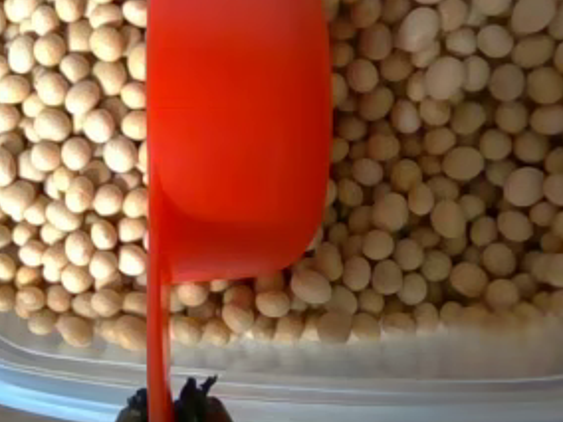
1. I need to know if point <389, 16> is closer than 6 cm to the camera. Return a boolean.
False
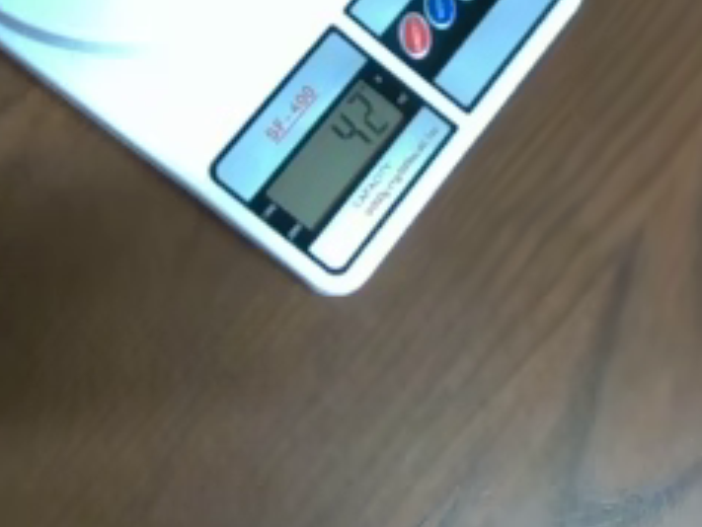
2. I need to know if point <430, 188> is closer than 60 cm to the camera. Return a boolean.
True
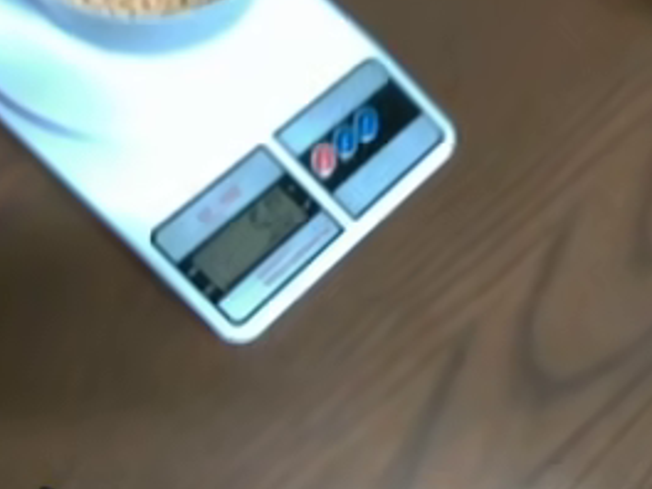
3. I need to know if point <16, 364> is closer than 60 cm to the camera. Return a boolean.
True
